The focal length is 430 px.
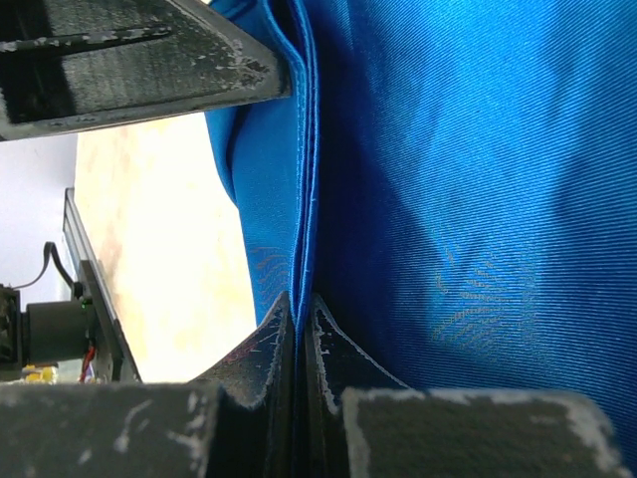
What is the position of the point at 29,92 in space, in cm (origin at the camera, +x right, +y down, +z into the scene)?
(-8.5, -4.3, 12.4)

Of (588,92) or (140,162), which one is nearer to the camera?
(588,92)

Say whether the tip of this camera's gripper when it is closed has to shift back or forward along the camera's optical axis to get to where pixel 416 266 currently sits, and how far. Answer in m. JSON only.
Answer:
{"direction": "back", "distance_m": 0.031}

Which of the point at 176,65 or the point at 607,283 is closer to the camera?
the point at 607,283

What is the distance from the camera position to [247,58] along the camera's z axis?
126 mm

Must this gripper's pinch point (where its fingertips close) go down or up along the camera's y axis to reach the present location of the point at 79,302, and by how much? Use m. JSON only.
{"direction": "down", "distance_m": 0.045}

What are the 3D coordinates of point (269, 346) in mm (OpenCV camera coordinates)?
(-11, 24, 94)

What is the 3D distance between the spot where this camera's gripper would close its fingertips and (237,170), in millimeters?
57

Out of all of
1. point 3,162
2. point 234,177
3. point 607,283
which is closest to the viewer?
point 607,283

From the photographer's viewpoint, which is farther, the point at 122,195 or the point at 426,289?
the point at 122,195

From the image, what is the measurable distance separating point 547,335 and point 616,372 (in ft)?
0.04

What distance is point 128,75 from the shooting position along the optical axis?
4.95 inches

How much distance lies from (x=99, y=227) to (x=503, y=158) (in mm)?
476

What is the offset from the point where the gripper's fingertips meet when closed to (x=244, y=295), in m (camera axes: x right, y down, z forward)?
(-0.029, 0.005, 0.054)

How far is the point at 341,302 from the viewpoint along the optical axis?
13.8cm

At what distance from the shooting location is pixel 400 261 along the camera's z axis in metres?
0.12

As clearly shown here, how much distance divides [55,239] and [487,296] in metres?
0.77

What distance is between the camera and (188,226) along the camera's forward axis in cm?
26.1

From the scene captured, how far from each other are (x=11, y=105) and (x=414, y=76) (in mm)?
113

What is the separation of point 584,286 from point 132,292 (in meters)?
0.35

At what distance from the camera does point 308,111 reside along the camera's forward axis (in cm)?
12.7

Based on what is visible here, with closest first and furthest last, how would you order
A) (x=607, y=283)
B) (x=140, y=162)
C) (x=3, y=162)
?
(x=607, y=283), (x=140, y=162), (x=3, y=162)

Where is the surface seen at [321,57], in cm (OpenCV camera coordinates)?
(0.1, -6.0, 14.2)

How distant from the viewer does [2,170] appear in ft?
2.02

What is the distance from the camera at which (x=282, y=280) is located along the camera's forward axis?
0.501 feet

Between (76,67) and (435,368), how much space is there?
0.13 meters

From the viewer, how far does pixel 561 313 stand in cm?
9.0
